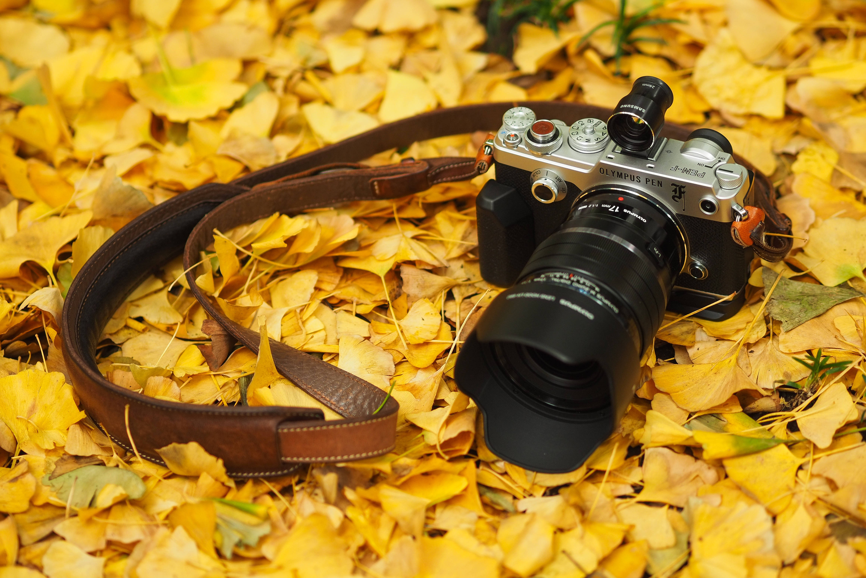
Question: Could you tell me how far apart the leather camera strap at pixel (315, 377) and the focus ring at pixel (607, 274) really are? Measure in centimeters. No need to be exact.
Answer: Around 14 centimeters.

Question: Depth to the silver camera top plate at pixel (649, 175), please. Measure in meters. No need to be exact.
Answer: About 0.50 meters.

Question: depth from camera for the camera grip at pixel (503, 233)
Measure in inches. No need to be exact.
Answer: 21 inches from the camera.

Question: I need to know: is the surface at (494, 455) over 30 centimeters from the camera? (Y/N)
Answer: Y

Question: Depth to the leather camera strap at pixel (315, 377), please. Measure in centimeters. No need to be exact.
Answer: Maybe 51 centimeters.

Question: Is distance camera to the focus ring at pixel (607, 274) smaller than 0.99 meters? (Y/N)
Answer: Y

